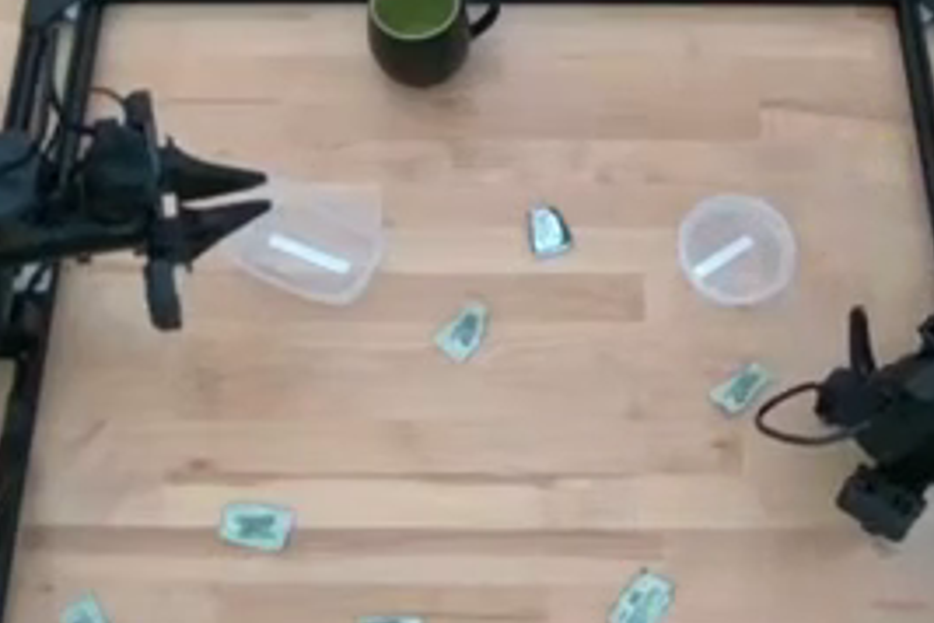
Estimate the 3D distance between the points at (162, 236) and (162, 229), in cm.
0.6
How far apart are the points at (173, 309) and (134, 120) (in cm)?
15.5
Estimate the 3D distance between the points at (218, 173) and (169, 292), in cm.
11.1
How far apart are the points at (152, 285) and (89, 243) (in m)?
0.067
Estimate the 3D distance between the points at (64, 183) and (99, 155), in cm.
5.1
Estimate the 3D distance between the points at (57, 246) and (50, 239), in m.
0.009
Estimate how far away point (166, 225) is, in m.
0.804
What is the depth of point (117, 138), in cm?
76.4
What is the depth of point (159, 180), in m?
0.841
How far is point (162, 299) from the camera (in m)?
0.765
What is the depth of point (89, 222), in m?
0.784
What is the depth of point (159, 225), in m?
0.799
